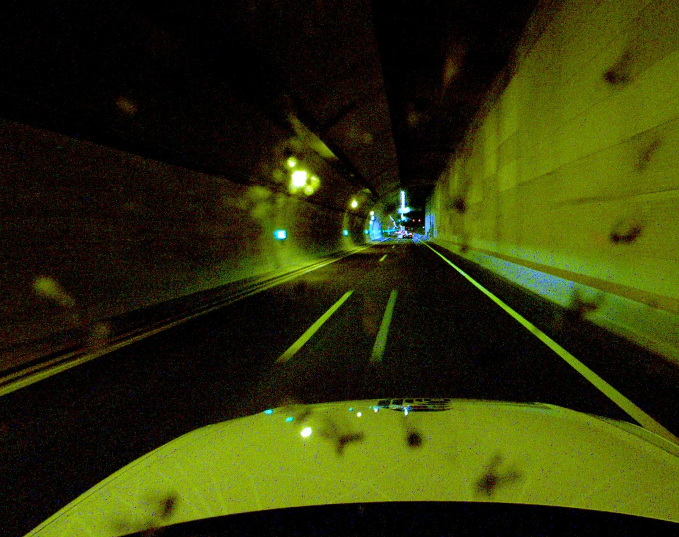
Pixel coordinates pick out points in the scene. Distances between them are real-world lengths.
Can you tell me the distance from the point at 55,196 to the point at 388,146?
74.5ft

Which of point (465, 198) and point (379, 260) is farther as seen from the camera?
point (465, 198)

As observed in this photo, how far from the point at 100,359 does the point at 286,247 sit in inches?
569

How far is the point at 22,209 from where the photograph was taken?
23.7 feet

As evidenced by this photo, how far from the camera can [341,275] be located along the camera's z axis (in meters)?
16.2

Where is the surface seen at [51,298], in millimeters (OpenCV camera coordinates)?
(-4253, 406, 7637)

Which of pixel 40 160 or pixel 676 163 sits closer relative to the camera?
pixel 676 163

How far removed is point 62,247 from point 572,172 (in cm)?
1012

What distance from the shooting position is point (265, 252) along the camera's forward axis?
58.0ft

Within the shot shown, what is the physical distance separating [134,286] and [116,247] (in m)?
0.84

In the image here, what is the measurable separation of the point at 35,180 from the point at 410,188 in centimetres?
6241

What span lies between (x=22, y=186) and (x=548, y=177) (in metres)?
11.3

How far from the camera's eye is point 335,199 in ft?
101

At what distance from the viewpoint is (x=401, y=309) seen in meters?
8.69

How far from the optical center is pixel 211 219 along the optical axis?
1326cm

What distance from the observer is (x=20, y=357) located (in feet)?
20.2

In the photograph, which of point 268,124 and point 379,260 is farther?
point 379,260

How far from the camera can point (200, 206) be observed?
12603 millimetres

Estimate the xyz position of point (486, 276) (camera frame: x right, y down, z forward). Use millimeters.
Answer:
(4918, 262, 14354)

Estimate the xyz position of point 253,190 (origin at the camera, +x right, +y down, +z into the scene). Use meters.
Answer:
(-2.83, -2.70, 15.98)

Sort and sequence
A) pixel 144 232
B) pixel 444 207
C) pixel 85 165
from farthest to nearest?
pixel 444 207
pixel 144 232
pixel 85 165

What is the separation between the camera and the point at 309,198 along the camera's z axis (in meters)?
23.8

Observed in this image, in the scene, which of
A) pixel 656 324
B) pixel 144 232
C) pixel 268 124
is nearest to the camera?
pixel 656 324
